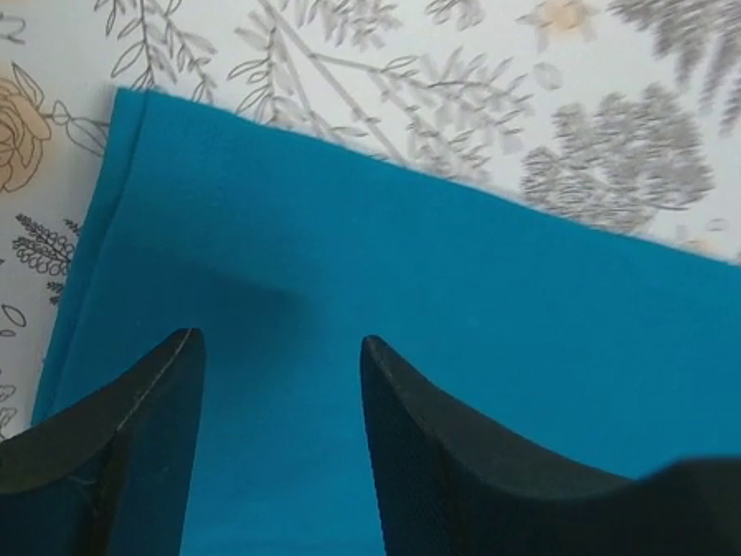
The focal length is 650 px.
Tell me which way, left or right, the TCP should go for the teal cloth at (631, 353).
right
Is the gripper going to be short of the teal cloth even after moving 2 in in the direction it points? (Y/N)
N
